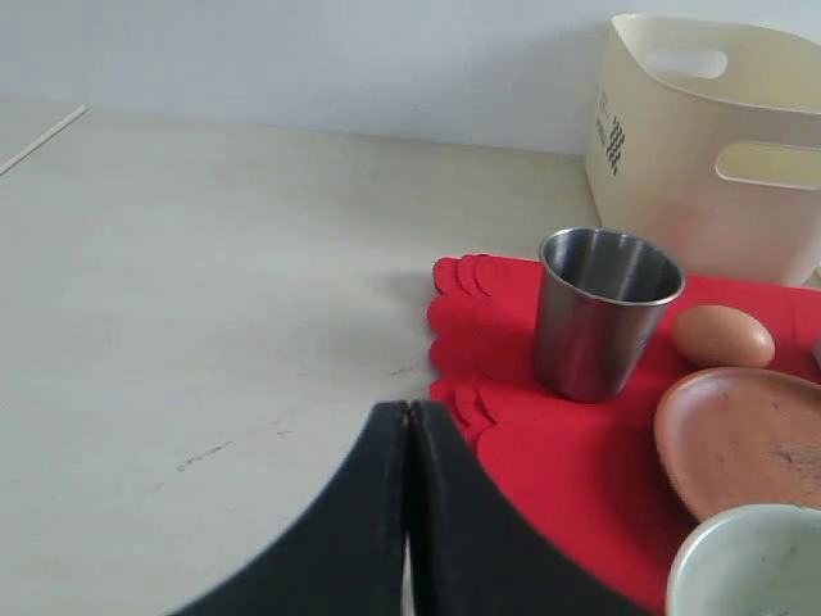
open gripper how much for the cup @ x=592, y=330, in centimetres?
Roughly 6.4 centimetres
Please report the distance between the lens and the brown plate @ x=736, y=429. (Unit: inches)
Roughly 13.7 inches
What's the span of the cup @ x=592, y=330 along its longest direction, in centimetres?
Roughly 9.9 centimetres
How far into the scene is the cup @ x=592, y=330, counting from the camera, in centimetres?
Roughly 33.0 centimetres
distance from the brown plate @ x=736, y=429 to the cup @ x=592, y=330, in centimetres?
Roughly 10.2 centimetres
